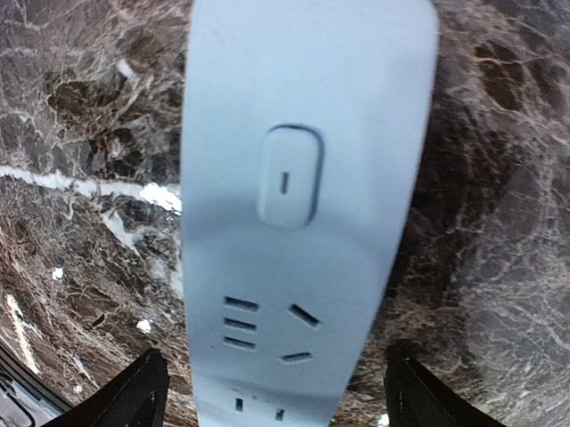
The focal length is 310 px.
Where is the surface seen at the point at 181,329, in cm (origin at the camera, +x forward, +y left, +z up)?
(11.1, 3.8, -4.6)

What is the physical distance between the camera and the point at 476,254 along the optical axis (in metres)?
0.077

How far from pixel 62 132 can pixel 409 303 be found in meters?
0.135

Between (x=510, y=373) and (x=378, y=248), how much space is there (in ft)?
0.347

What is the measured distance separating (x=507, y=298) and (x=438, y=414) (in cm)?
4.9

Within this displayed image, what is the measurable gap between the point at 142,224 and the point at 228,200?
0.055 meters

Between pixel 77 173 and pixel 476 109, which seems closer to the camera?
pixel 476 109

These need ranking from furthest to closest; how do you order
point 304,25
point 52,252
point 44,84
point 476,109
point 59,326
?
point 59,326 > point 52,252 > point 44,84 > point 476,109 > point 304,25

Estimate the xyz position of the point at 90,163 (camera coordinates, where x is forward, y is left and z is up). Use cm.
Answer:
(9.4, 6.6, 1.8)

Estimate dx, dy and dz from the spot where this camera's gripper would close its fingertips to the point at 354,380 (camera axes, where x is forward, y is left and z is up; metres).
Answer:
(0.010, -0.030, -0.012)

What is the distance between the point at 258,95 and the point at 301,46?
11 millimetres

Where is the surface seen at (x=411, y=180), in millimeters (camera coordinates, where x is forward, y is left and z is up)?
(49, -23, 6)

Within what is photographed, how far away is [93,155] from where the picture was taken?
9.2 centimetres

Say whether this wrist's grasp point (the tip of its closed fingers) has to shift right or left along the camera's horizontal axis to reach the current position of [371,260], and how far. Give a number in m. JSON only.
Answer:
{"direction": "right", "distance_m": 0.018}

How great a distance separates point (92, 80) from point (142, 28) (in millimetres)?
25

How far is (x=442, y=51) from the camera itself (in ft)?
0.202

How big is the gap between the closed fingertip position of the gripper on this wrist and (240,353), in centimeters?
3.0

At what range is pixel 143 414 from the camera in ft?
0.251

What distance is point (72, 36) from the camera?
0.078m

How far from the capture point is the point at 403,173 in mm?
48

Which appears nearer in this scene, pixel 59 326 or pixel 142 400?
pixel 142 400

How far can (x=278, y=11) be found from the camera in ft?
0.142

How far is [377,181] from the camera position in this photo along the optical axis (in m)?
0.050

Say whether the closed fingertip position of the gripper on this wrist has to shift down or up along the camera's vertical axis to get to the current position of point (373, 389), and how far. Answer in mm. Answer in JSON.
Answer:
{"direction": "down", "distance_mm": 18}

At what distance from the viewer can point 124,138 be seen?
0.087 metres

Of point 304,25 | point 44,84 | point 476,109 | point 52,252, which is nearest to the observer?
point 304,25

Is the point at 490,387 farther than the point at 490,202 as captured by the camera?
Yes
